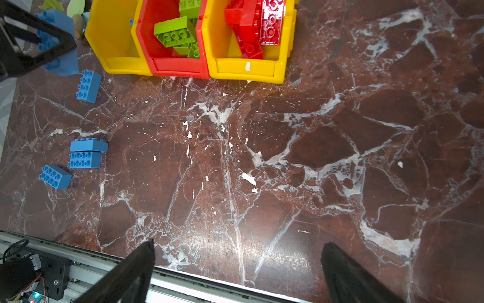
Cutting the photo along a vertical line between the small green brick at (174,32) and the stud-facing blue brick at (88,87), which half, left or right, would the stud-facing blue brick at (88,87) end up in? Left.
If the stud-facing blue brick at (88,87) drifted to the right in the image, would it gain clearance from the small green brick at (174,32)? No.
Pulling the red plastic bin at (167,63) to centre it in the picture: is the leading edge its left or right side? Right.
